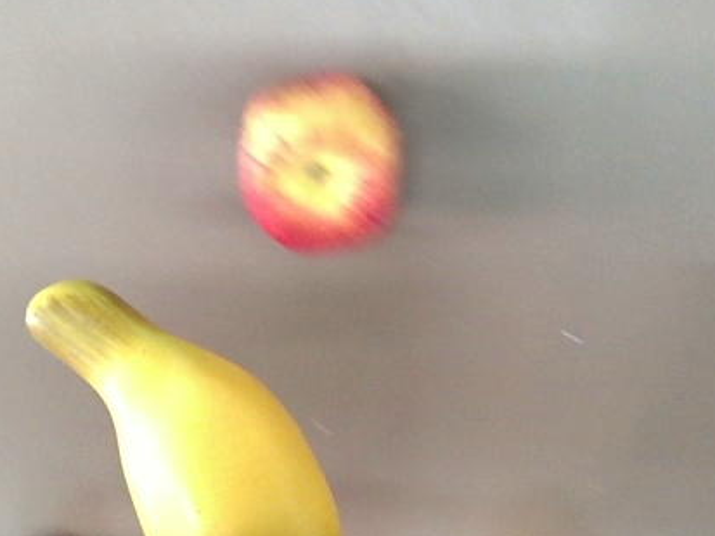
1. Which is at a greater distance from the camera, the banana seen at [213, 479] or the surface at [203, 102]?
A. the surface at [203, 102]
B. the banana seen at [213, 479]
A. the surface at [203, 102]
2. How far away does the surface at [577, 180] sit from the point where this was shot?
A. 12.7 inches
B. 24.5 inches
A. 12.7 inches
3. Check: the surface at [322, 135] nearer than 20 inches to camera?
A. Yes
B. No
A. Yes
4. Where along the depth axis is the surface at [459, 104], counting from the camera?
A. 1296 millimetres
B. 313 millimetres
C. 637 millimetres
B. 313 millimetres
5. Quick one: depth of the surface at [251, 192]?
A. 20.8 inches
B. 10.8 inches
B. 10.8 inches
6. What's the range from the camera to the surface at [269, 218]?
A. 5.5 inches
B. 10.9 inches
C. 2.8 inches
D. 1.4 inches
B. 10.9 inches
